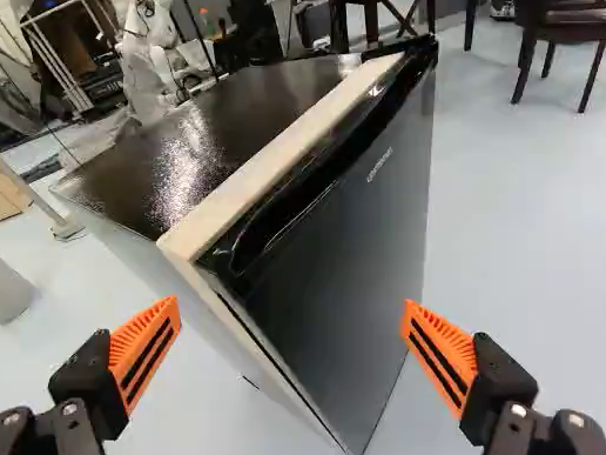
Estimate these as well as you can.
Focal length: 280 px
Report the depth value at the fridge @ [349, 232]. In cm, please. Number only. 32.3
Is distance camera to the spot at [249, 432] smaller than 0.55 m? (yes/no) No
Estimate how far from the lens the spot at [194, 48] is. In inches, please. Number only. 89.1
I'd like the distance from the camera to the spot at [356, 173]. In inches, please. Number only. 11.8
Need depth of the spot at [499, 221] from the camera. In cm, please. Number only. 115.9
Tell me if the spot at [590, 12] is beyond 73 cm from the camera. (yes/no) Yes
